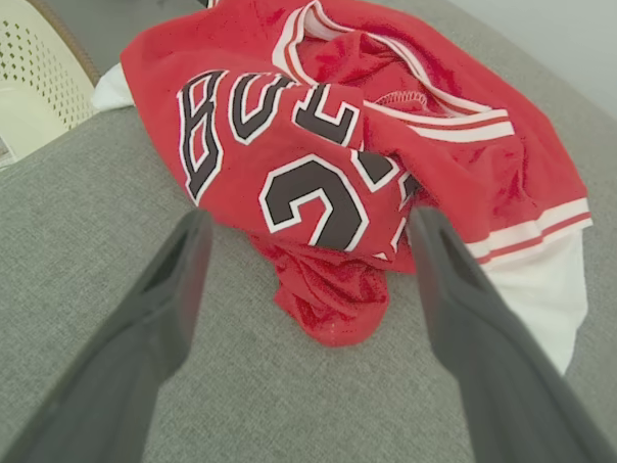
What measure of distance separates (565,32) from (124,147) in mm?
454

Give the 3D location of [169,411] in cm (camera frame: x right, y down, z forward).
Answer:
(-5.6, 7.2, 20.0)

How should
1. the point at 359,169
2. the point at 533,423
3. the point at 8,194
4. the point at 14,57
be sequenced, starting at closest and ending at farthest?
the point at 533,423 < the point at 359,169 < the point at 8,194 < the point at 14,57

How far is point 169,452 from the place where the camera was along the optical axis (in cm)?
19.4

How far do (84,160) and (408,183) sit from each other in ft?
0.534

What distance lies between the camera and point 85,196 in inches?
9.38

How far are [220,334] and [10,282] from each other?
0.095m

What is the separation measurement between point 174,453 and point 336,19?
254mm

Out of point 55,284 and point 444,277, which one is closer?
point 444,277

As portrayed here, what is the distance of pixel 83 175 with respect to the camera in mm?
244

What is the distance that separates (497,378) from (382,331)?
0.163m

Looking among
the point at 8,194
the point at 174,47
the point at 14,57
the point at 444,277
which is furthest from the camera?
the point at 14,57

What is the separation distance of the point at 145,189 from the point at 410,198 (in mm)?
129

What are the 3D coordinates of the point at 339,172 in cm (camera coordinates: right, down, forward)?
(1.2, -2.4, 20.0)

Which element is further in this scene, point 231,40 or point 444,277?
point 231,40

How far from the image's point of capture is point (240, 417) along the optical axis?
0.204 metres

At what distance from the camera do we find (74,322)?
0.687 feet

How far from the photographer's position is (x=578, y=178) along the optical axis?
11.54 inches

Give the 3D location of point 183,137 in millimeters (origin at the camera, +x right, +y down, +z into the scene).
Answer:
(-57, -43, 222)

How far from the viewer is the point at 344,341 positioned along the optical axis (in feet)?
0.711

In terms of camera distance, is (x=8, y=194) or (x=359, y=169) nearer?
(x=359, y=169)

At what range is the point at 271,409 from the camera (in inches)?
8.16

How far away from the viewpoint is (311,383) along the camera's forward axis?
21.5cm
